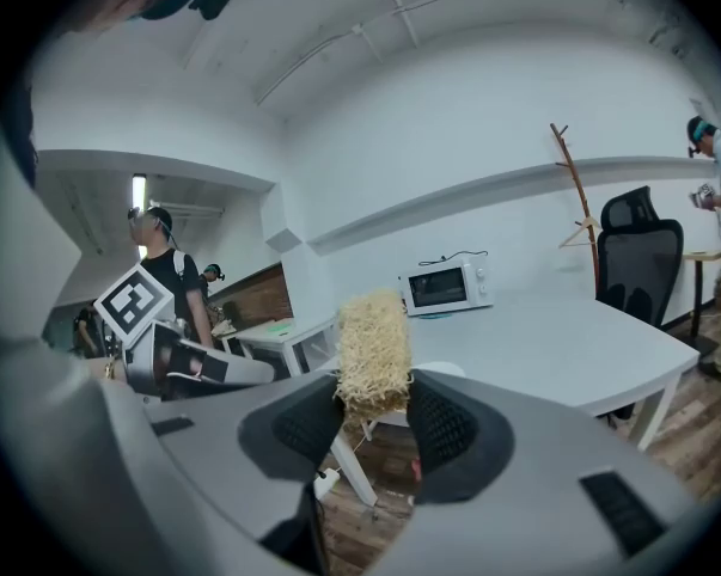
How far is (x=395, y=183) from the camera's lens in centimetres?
117.7

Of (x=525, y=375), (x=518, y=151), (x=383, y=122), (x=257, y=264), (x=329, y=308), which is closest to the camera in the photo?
(x=525, y=375)

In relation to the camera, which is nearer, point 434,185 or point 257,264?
point 434,185

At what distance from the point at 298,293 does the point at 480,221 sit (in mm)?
1711

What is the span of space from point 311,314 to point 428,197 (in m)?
1.450

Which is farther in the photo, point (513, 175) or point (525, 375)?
point (513, 175)

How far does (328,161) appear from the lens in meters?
1.431

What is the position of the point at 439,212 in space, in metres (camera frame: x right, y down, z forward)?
(0.572, -0.555, 1.184)

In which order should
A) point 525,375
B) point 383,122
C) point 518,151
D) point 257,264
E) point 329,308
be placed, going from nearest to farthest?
point 525,375
point 518,151
point 383,122
point 329,308
point 257,264

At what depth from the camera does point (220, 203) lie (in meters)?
2.783

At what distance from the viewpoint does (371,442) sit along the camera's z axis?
37.53 inches

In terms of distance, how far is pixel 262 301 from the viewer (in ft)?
8.396

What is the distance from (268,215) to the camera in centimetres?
168.1

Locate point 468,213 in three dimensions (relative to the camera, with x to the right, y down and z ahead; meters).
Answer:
(0.747, -0.522, 1.080)

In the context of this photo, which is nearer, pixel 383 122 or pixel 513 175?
pixel 513 175

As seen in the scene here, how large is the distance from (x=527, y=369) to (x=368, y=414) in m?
0.423

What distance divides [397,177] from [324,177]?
27.52 inches

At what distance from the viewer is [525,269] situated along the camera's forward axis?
927 mm

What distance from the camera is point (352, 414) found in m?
0.102

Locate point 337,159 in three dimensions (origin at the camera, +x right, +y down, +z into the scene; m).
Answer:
(-0.213, -1.125, 1.381)

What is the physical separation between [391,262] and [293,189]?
1237 millimetres

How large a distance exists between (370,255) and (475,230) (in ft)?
2.778

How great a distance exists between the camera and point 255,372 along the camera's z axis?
158 millimetres
